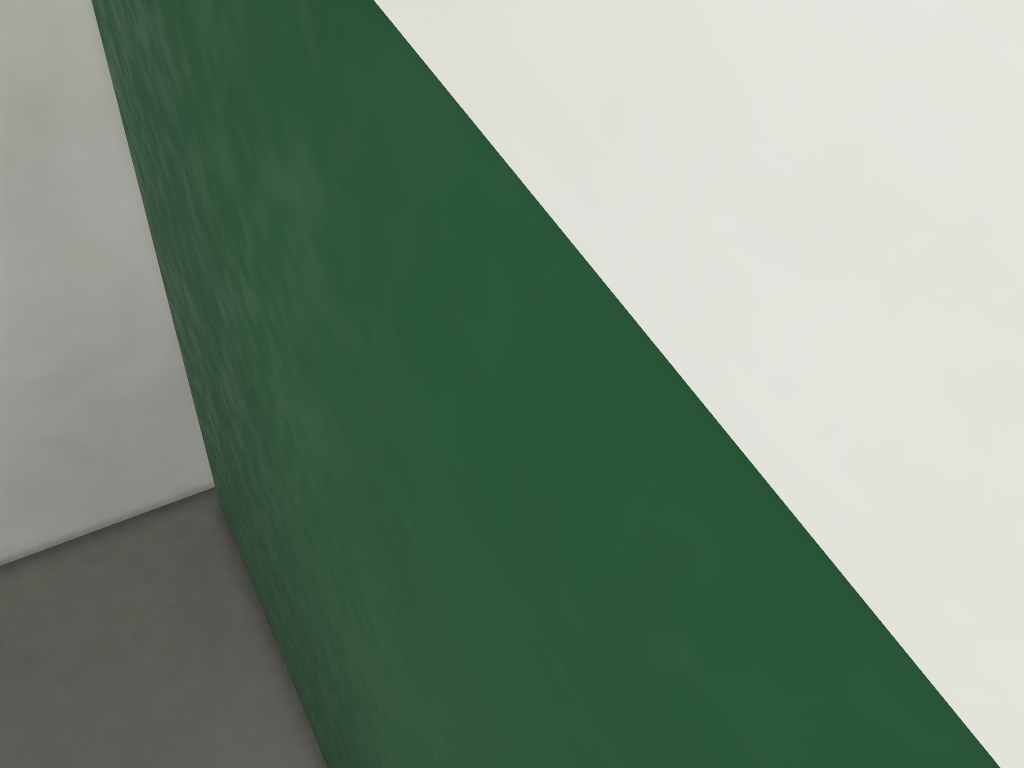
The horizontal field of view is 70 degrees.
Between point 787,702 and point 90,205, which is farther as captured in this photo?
point 90,205

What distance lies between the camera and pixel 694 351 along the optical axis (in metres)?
0.150

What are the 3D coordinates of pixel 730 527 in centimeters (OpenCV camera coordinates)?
(4.9, 3.2, 16.6)

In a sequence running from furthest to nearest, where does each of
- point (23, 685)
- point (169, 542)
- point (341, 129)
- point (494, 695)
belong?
point (169, 542) → point (23, 685) → point (494, 695) → point (341, 129)

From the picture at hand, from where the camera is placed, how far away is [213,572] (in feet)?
5.601

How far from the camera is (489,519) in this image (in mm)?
291

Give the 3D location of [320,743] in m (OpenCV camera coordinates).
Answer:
(-0.383, 0.719, 1.468)

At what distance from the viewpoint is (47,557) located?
5.428 feet

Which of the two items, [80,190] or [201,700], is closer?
[80,190]

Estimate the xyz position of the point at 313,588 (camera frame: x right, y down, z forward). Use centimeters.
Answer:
(-21.9, 22.6, 81.0)

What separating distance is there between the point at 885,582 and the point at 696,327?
0.057 metres

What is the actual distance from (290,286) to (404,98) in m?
0.240

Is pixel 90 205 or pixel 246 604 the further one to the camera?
pixel 246 604

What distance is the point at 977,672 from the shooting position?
11.7 centimetres

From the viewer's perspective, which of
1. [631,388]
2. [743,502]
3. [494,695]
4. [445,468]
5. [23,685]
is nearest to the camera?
[743,502]

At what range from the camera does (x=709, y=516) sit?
0.561 feet

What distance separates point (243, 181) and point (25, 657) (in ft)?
4.996

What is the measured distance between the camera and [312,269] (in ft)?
1.302

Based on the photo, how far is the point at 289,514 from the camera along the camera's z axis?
785 millimetres

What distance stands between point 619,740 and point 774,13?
0.228 meters

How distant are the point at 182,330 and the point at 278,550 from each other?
0.414m

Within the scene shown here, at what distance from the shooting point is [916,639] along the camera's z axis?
0.125 meters

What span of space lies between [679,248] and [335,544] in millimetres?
519
